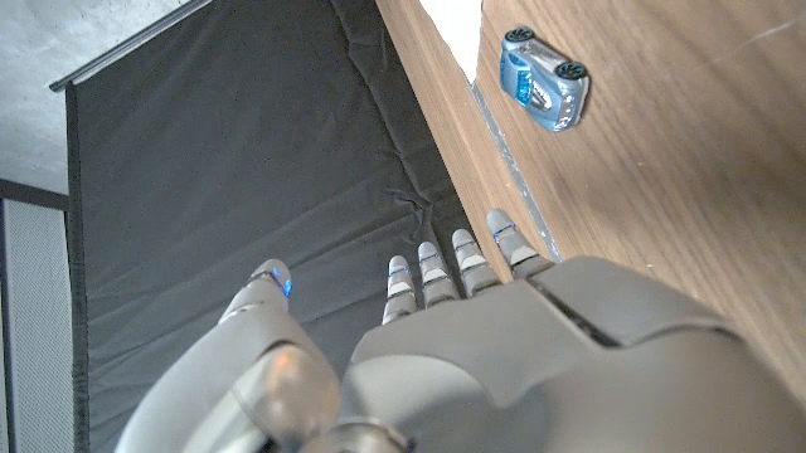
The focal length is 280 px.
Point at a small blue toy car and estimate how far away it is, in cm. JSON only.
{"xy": [543, 82], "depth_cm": 16.5}
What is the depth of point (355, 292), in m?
0.506
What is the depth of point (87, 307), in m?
0.627
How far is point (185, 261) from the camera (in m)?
0.599
